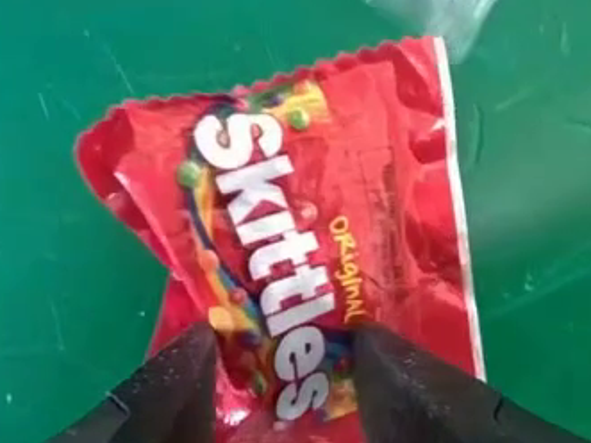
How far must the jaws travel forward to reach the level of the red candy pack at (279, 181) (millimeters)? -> approximately 5 millimeters
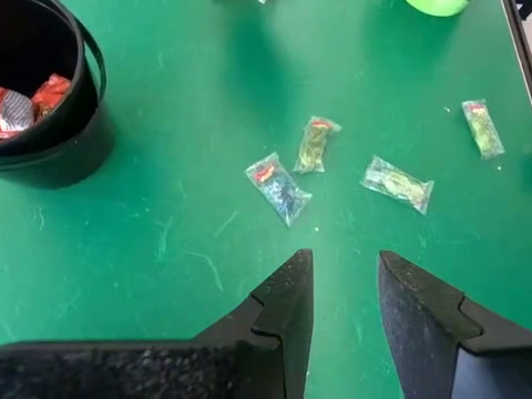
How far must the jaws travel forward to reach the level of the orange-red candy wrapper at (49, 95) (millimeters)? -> approximately 245 millimeters
